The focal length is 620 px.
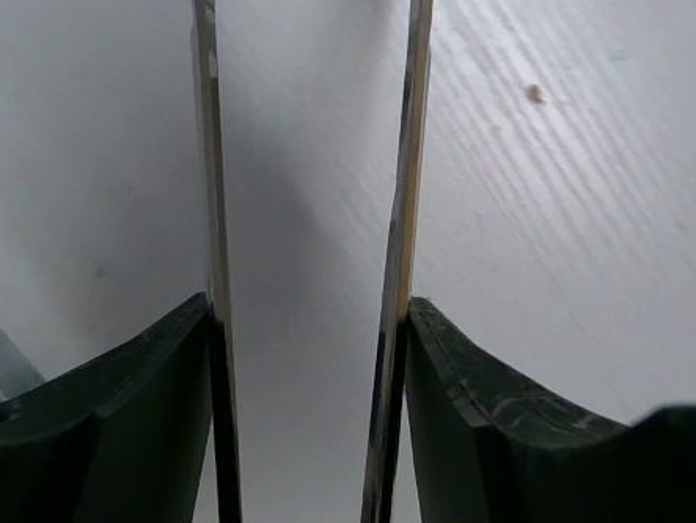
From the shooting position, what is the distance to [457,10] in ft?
0.64

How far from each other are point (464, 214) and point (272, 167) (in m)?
0.07

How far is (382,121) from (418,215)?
1.37 inches

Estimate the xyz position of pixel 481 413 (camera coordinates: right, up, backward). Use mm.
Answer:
(17, -19, -80)

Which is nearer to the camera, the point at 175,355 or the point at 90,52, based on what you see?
the point at 175,355

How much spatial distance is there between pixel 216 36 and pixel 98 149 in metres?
0.06

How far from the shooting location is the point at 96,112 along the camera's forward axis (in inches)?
8.04

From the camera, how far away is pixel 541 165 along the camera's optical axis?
0.21 meters

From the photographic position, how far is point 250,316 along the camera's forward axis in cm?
22.6

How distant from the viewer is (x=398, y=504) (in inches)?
9.83

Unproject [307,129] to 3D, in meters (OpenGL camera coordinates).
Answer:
(-0.014, 0.044, -0.206)

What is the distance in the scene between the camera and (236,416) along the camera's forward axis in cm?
23.8

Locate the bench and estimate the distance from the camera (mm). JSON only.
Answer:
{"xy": [627, 93], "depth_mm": 203}

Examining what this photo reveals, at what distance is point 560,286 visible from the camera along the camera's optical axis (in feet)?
0.73

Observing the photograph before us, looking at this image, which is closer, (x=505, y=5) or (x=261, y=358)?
(x=505, y=5)

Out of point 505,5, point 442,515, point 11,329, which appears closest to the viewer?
point 442,515

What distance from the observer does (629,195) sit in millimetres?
213

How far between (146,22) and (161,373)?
141 mm
